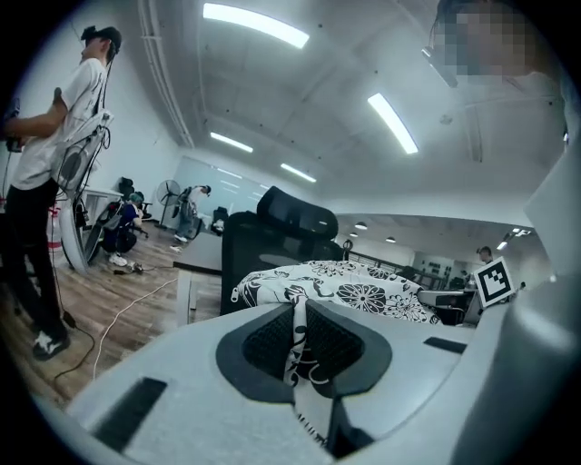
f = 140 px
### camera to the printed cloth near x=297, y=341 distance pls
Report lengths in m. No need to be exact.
0.1 metres

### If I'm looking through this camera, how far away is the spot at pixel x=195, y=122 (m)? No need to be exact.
2.9 metres

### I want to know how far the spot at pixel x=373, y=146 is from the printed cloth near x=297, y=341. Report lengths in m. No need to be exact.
4.0 metres

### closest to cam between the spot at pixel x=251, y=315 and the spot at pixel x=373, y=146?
the spot at pixel x=251, y=315

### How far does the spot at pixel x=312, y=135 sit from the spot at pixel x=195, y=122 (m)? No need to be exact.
3.5 metres

